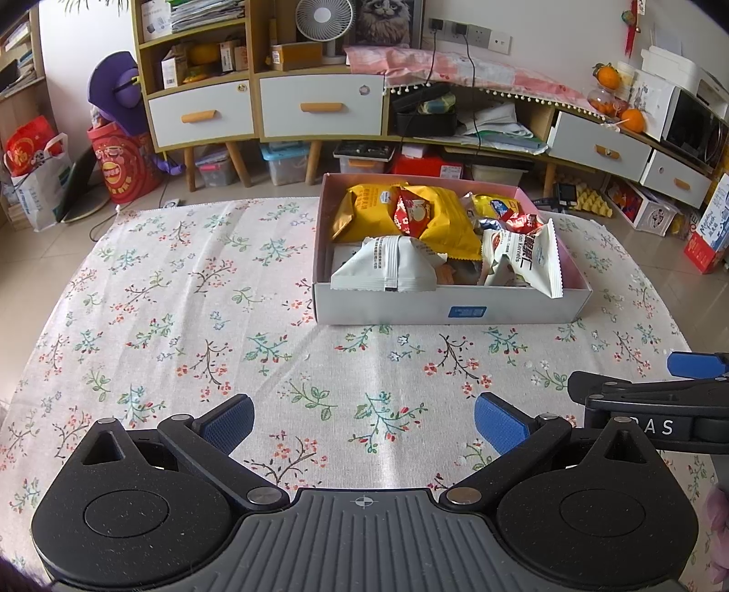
### Where along the depth axis is the floral tablecloth at <182, 296>, counting from the camera? (Unit: cm) Tell me briefly.
Looks like 30.8 cm.

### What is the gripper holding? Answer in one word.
Nothing

### Does the white pack at <387, 269> sit beyond the 40 cm mark from the camera? Reply YES or NO.
NO

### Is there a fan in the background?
Yes, there is a fan on top of the furniture at the back.

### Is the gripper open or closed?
The gripper is open, with its two fingers spread apart.

